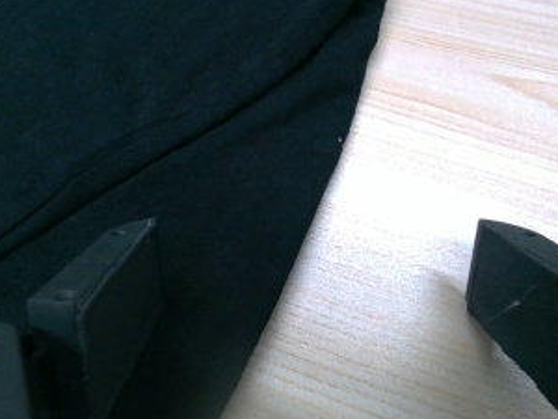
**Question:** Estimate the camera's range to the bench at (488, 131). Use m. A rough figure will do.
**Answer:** Roughly 0.13 metres from the viewpoint.

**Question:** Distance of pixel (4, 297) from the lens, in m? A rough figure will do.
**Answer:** Approximately 0.10 metres.

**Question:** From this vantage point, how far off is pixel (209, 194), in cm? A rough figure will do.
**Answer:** It's roughly 12 centimetres from the lens.

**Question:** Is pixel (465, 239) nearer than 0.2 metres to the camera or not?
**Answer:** yes

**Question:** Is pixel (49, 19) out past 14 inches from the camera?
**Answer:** no

